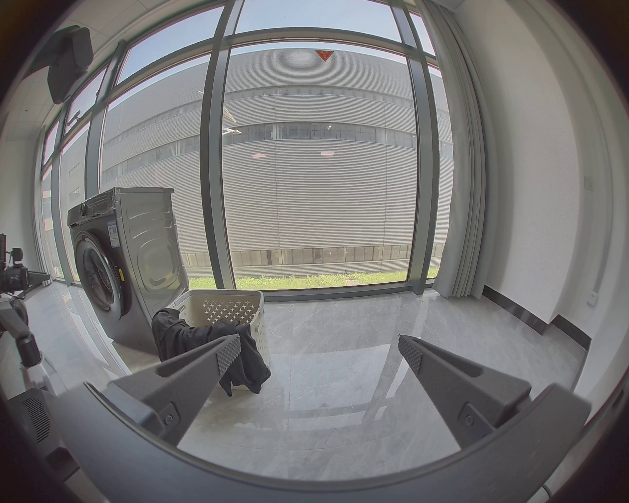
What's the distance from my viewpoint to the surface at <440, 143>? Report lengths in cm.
97.7
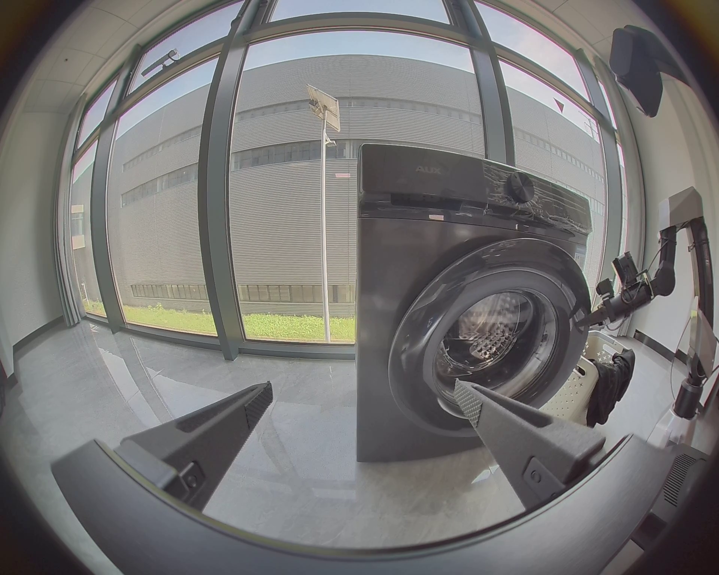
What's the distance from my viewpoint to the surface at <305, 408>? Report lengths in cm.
72.4
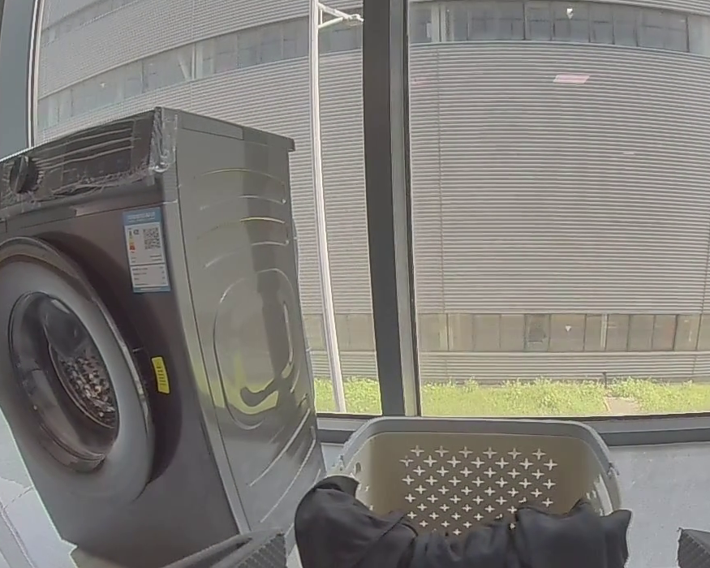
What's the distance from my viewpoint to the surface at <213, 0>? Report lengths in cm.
116.9
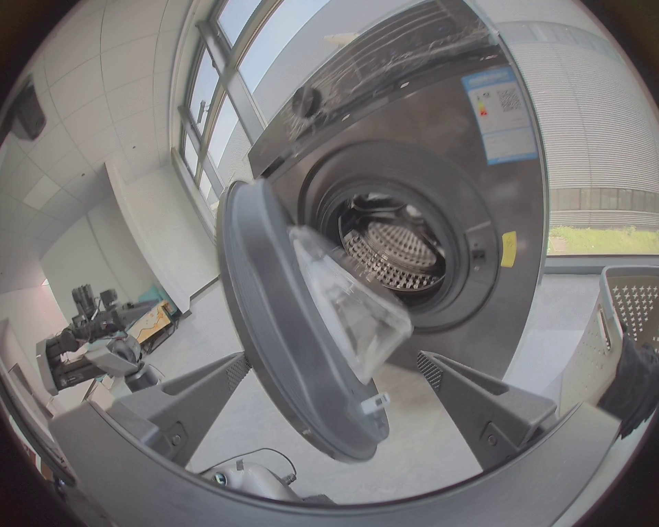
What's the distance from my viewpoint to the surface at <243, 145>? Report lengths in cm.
148.1
